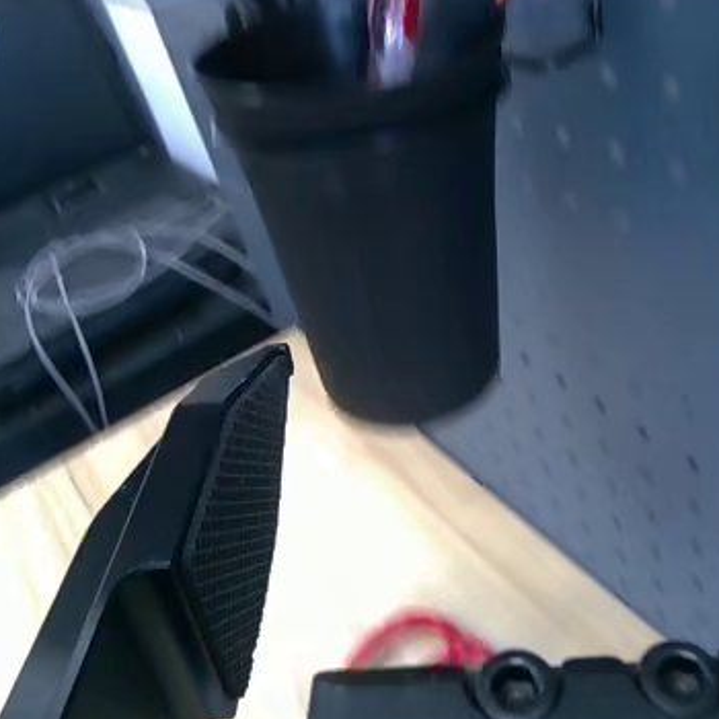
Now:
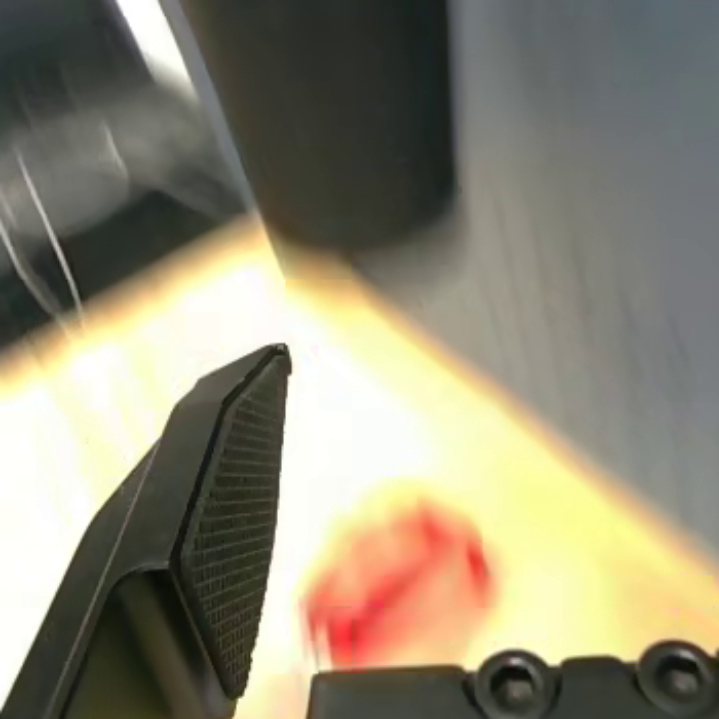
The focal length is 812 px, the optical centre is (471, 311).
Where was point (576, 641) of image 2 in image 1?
out of view
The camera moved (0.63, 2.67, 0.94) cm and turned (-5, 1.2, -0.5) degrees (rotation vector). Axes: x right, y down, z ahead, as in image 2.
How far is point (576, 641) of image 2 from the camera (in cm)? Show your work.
Match in image 1: out of view, so can't triangulate
Estimated depth ≈ 36.2 cm
